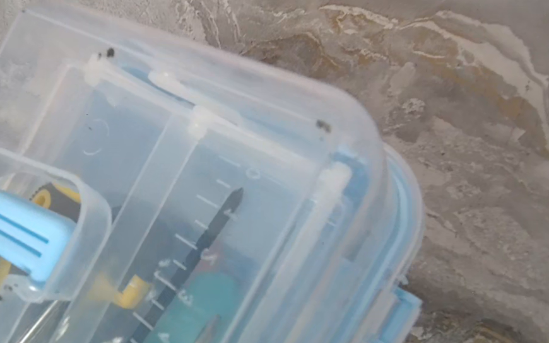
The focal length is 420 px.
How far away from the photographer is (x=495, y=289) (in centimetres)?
19.4

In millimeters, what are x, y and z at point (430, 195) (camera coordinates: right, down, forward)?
(66, 12, 212)

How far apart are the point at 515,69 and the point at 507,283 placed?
89mm

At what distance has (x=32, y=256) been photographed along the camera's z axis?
0.106 metres

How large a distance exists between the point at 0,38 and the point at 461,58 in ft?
1.149

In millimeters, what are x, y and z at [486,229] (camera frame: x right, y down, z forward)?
(85, 25, 202)

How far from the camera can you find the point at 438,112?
225 mm

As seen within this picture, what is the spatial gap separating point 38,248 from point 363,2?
8.33 inches

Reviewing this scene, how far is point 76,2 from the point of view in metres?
0.328

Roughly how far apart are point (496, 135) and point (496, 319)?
0.074 m

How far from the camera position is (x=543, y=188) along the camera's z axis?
20.4 centimetres

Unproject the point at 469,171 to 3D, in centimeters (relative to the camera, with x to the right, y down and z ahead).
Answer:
(8.1, 0.2, 21.2)

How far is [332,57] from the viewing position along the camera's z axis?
0.819 feet

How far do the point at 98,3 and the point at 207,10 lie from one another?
10.0 centimetres

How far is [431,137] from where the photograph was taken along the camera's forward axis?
8.74 inches

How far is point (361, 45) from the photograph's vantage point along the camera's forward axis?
0.812 feet

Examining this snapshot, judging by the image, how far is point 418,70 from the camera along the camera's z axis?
0.235 metres
